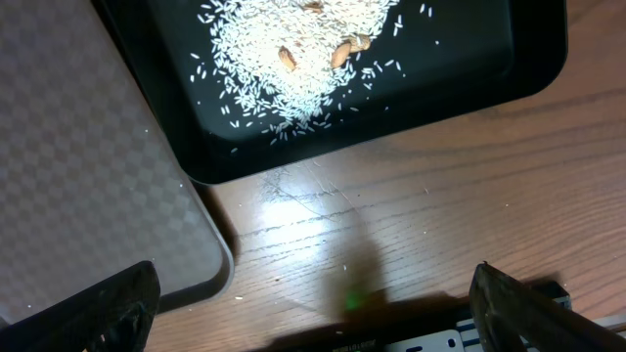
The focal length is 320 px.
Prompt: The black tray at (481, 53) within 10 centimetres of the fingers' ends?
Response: No.

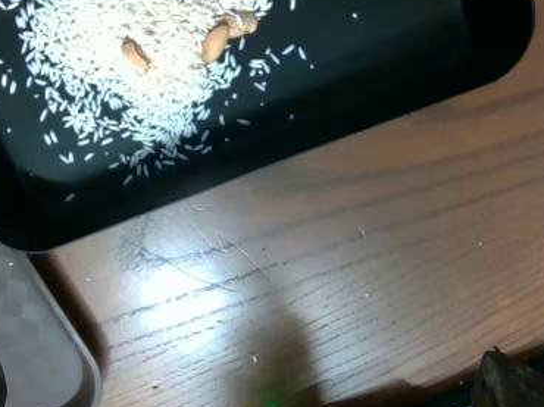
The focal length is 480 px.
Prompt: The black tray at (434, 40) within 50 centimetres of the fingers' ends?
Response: Yes.

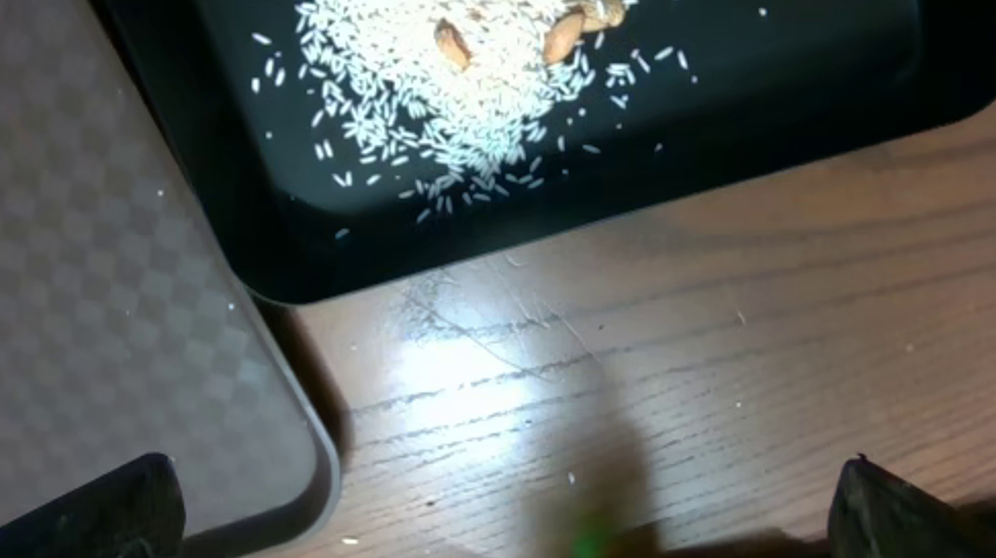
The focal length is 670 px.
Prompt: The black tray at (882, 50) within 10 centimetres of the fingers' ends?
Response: No.

